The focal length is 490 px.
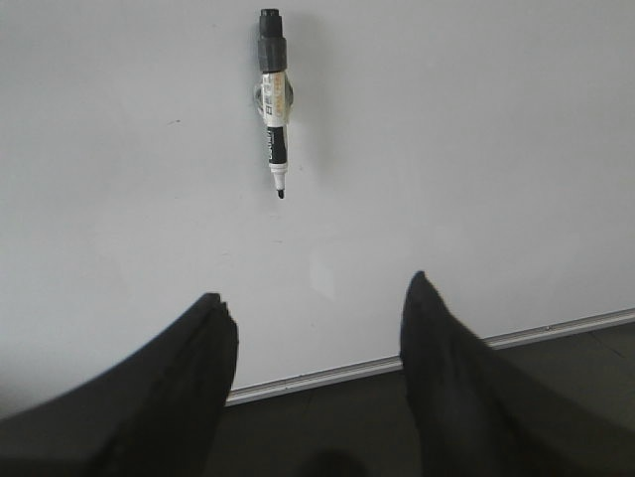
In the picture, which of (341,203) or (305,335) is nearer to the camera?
(341,203)

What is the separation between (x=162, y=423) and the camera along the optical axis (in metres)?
0.078

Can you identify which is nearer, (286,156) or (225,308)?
(225,308)

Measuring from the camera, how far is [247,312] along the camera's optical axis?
1.506ft

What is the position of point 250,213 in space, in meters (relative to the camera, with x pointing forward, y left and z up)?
(0.416, 0.058, 0.003)

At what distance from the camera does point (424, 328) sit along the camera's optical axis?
10.6cm

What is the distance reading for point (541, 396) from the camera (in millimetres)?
76

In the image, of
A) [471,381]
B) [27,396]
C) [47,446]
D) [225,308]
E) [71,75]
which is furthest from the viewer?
[27,396]

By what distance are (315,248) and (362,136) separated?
11.0cm

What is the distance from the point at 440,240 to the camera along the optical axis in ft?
1.501

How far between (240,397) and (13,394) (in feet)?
0.685

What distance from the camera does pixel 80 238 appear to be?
39.9 centimetres

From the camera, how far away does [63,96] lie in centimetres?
35.1

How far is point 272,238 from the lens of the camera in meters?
0.430

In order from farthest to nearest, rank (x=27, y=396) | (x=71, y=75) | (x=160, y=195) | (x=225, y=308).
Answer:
1. (x=27, y=396)
2. (x=160, y=195)
3. (x=71, y=75)
4. (x=225, y=308)

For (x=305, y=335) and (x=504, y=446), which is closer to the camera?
(x=504, y=446)

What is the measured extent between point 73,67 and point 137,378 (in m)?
0.328

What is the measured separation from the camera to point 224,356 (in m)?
0.113

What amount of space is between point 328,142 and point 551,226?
23.5 centimetres

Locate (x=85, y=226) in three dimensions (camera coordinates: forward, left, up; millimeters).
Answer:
(395, 188, -8)

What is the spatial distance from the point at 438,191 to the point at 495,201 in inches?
2.27

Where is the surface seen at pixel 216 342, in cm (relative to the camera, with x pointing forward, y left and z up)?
(10.8, 2.3, -2.8)

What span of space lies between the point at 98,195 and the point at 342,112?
204 millimetres
